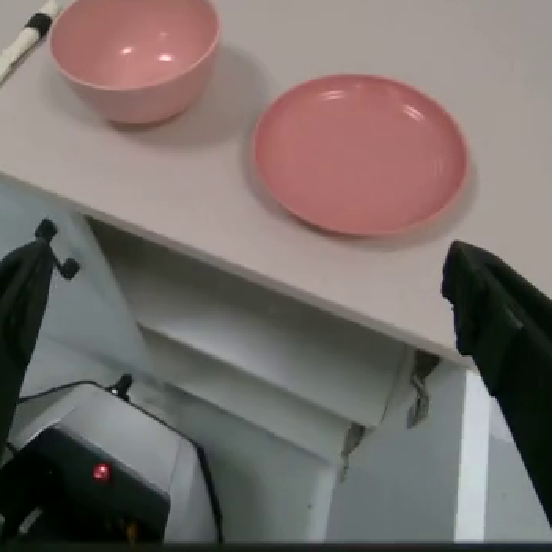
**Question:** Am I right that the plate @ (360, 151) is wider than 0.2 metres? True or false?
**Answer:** false

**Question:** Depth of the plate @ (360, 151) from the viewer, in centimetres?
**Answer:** 42.3

